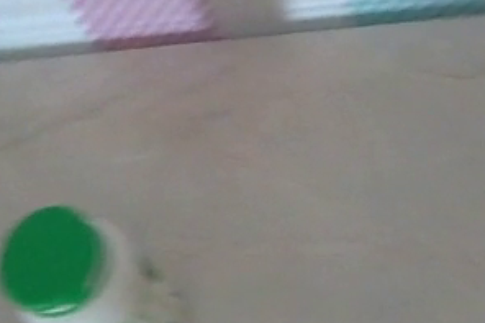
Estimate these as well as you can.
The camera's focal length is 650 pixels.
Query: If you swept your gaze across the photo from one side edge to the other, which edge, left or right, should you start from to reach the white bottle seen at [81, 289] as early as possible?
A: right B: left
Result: B: left
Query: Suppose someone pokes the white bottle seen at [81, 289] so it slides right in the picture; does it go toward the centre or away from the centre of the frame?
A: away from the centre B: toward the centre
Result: B: toward the centre
